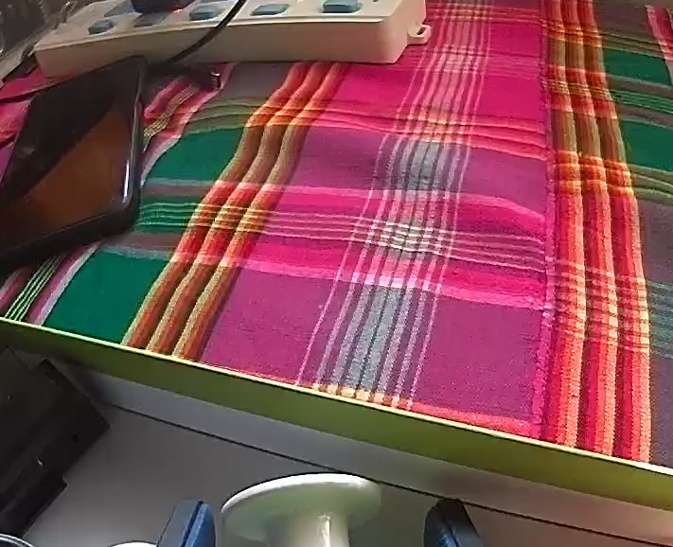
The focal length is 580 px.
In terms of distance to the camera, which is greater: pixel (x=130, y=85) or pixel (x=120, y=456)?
pixel (x=130, y=85)
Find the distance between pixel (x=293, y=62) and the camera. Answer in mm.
293
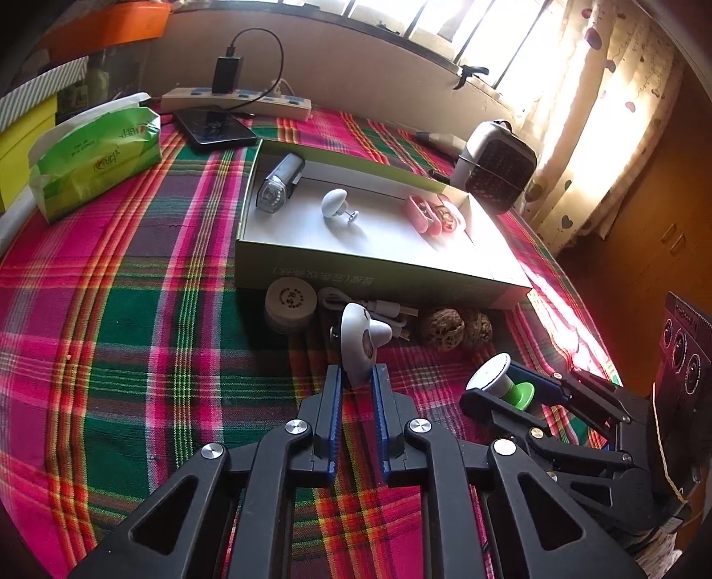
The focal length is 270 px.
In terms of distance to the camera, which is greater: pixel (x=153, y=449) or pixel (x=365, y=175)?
pixel (x=365, y=175)
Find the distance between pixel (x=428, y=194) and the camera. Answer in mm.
285
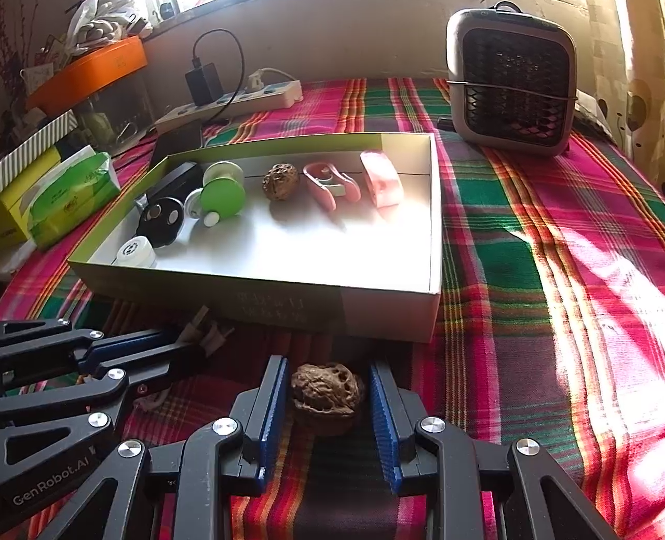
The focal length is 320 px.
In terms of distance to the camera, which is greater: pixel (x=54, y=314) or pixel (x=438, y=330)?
pixel (x=54, y=314)
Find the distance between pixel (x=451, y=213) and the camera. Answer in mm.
199
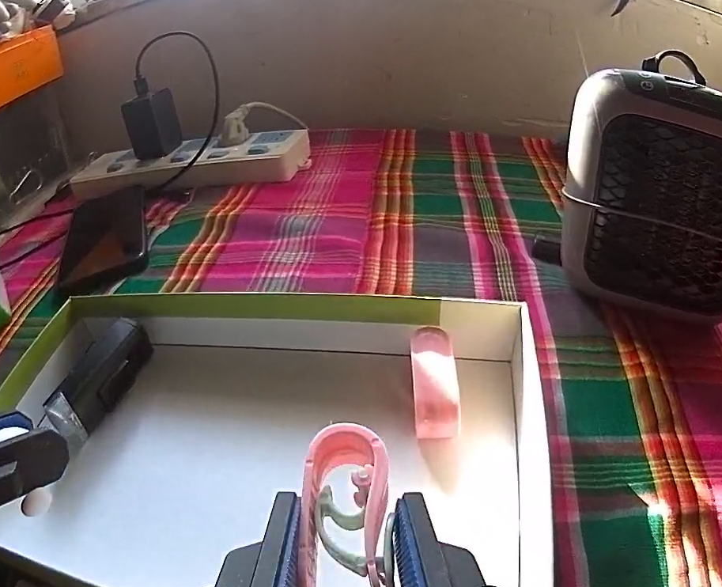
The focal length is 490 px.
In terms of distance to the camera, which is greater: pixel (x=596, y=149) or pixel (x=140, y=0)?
pixel (x=140, y=0)
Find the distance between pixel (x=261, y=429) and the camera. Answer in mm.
203
